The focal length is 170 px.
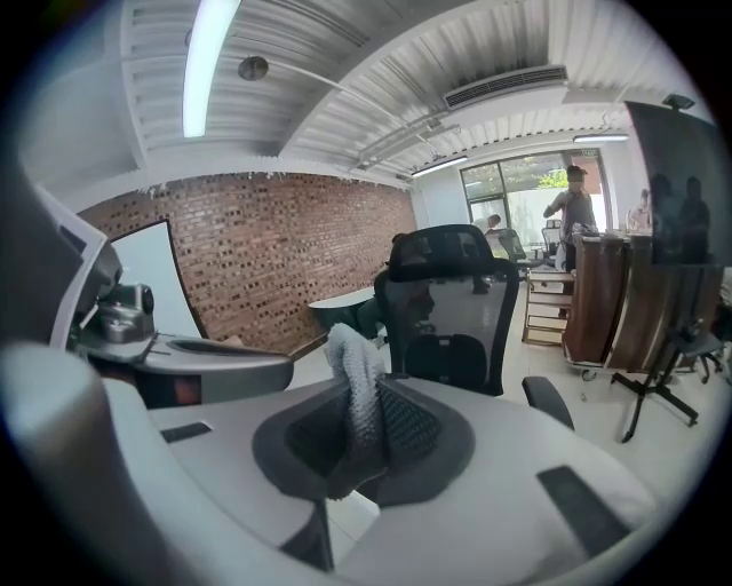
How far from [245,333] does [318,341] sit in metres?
0.92

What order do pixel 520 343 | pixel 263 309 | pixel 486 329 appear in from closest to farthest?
pixel 486 329, pixel 520 343, pixel 263 309

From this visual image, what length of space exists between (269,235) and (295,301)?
837 millimetres

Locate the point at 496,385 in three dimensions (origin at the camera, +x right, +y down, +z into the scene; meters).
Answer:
(0.461, 0.331, 0.487)

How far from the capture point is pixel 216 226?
4.339ft

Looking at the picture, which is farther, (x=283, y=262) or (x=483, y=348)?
(x=283, y=262)

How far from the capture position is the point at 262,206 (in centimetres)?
164.3

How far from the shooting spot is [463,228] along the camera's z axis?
0.44 m

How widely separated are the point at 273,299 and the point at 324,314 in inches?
24.08

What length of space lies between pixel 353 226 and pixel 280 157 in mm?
1441

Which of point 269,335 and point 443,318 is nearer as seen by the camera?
point 443,318

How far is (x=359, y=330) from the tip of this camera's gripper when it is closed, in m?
1.90

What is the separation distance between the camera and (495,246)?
3107mm

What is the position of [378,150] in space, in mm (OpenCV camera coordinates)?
(146, -2120, 2126)

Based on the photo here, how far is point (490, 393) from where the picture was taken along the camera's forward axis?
0.50 meters

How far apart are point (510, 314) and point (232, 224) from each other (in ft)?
7.33

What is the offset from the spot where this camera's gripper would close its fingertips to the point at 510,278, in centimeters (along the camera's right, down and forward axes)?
(44.2, -9.6, 32.9)

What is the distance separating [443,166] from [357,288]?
2698mm

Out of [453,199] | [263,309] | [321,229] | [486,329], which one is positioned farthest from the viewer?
[453,199]

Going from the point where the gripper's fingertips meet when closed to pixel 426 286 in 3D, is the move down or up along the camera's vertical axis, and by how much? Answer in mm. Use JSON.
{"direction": "up", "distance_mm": 74}

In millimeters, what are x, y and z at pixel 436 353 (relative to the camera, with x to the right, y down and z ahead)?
(250, 221, 587)

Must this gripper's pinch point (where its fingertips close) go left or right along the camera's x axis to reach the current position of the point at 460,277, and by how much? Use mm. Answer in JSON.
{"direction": "right", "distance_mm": 302}

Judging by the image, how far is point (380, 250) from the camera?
122.84 inches

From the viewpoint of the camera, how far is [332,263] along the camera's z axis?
237.3 cm

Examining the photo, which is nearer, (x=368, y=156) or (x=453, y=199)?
(x=368, y=156)

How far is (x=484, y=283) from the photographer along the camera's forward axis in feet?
1.57

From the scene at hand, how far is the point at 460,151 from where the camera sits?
264.2 cm
